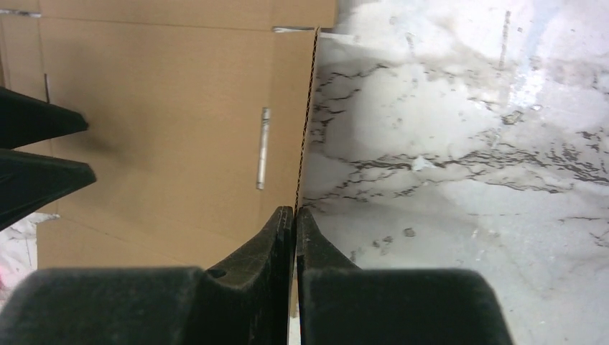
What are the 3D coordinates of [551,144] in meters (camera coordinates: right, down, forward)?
(0.107, -0.013, 0.134)

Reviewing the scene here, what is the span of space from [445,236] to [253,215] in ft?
0.365

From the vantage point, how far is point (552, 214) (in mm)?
139

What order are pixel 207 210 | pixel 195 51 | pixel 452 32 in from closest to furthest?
pixel 452 32 → pixel 195 51 → pixel 207 210

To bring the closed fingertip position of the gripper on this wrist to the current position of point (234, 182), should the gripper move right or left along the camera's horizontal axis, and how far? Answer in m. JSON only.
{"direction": "left", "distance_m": 0.040}

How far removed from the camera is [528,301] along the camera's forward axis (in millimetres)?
150

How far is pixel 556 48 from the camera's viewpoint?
0.416 feet

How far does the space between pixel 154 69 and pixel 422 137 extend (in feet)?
0.559

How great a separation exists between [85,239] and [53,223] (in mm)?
41

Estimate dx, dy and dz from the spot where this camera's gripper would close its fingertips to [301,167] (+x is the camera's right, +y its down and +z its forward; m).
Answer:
(0.003, -0.023, 0.028)

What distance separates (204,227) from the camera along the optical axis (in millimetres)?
214

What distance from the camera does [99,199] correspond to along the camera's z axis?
0.249 meters

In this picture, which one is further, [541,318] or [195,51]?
[195,51]

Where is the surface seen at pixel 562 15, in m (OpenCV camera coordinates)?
(0.103, -0.064, 0.124)

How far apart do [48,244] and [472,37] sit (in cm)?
37.2

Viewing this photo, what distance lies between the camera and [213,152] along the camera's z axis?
7.77 inches

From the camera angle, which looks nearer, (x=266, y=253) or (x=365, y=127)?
(x=266, y=253)

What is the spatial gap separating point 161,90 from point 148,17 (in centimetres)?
4.5

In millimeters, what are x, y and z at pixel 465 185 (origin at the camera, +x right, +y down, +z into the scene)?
(77, 6, 150)

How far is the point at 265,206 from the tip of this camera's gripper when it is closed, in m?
0.047

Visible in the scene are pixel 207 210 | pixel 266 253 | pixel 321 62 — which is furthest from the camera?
pixel 207 210

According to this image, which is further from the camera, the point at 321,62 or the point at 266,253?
the point at 321,62

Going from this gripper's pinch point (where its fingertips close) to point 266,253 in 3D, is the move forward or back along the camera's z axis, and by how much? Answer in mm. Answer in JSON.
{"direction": "back", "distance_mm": 61}

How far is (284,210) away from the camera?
13.8 centimetres

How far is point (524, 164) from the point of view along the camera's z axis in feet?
0.457

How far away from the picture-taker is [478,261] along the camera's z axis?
15.5 centimetres

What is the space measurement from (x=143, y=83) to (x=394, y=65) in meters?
0.162
